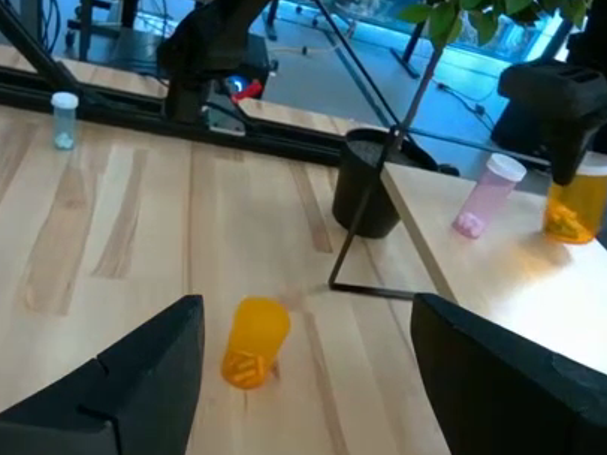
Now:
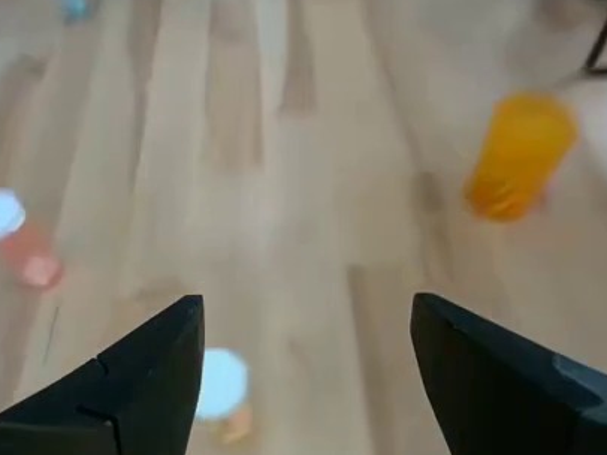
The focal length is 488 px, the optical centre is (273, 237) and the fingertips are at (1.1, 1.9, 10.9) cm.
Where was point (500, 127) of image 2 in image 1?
[242, 319]
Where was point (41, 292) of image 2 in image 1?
out of view
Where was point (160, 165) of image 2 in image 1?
out of view
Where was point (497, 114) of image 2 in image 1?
[240, 309]
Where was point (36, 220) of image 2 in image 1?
out of view
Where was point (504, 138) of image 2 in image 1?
[245, 325]
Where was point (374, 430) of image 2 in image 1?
out of view
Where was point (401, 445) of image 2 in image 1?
out of view
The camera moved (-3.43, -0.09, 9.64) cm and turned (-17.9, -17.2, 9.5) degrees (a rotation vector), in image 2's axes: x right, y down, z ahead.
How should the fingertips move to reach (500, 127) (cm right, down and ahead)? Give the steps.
Same point in image 1: (242, 319)
Lens distortion: small
With the camera's turn undone = (242, 319) rotated by (17.9, 17.2, -9.5) degrees = (393, 156)
Disparity in x = 393 - 500 = -107 px
Pixels from centre = 393 - 273 = 120 px
Depth = (focal length * move right - pixels from centre * move ahead) / disparity = (488 * (-3.43) - 120 * 9.64) / (-107) = (-1673.84 - 1156.8) / (-107) = -2830.64 / (-107) = 26.5 cm
Right of the camera = (x - centre x) * depth / focal length = (500 - 273) * 26.5 / 488 = 12.3 cm
Down from the camera = (y - centre y) * depth / focal length = (127 - 237) * 26.5 / 488 = -6.0 cm
Offset = (right, down, depth) - fingertips = (12.3, -6.0, 26.5) - (1.1, 1.9, 10.9) = (11.2, -7.9, 15.6) cm
Between the fingers? no
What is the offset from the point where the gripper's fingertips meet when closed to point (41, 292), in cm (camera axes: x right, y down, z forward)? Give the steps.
Same point in image 1: out of view, so can't triangulate
Depth by eye ~ 28.2 cm
Right of the camera = (x - centre x) * depth / focal length = (41 - 273) * 28.2 / 488 = -13.4 cm
Down from the camera = (y - centre y) * depth / focal length = (292 - 237) * 28.2 / 488 = 3.2 cm
Offset = (right, down, depth) - fingertips = (-13.4, 3.2, 28.2) - (1.1, 1.9, 10.9) = (-14.5, 1.3, 17.3) cm
Between the fingers? no
